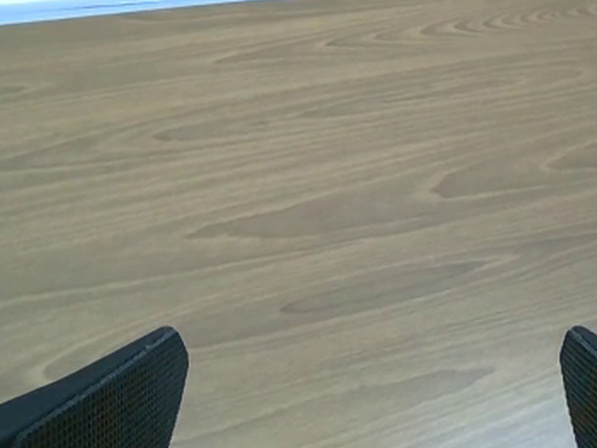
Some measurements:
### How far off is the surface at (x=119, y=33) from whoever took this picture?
Approx. 595 mm

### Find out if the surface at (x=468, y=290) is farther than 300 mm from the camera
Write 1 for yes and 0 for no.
1

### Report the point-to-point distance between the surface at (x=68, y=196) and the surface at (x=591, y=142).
Approx. 424 mm

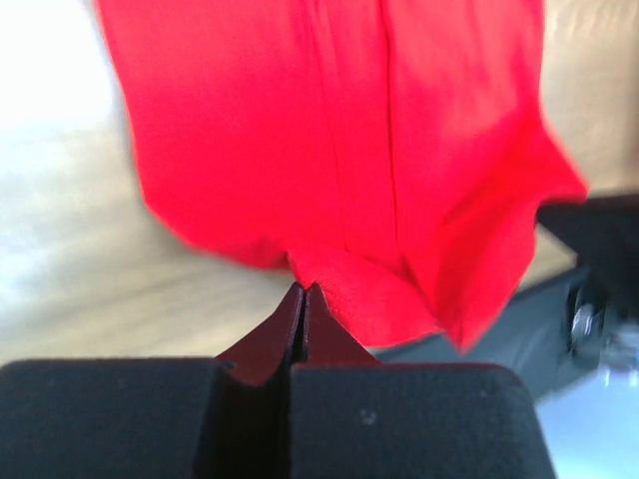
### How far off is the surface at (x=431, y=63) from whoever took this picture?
Approx. 219 mm

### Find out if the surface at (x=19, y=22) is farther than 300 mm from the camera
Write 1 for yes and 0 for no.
0

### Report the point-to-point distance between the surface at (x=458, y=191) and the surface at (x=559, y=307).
Approx. 188 mm

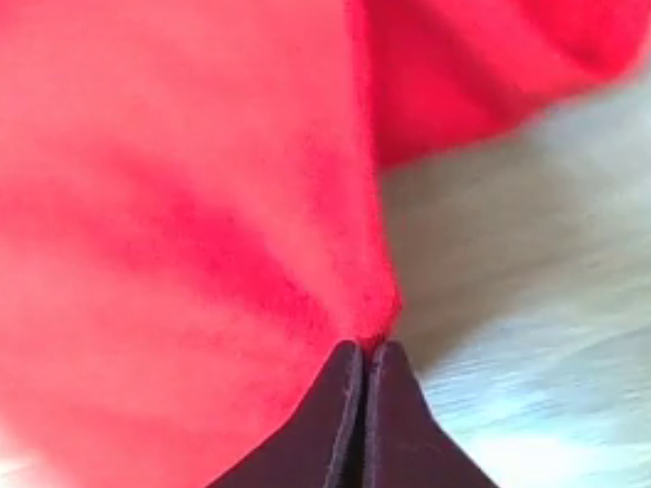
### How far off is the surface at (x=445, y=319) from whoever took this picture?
Approx. 218 mm

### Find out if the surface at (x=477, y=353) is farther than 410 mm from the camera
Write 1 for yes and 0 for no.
0

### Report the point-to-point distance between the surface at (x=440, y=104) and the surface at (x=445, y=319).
Approx. 49 mm

